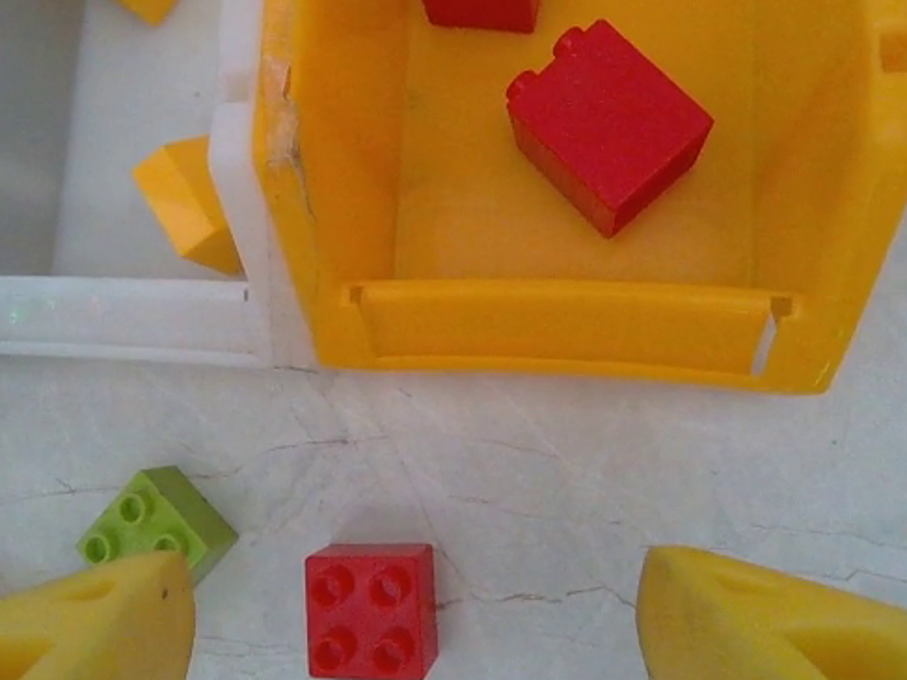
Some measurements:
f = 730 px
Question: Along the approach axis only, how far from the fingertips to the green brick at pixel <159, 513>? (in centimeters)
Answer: 9.5 cm

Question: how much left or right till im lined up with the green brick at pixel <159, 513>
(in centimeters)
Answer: left 7.2 cm

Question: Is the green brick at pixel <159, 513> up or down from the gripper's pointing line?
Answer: down

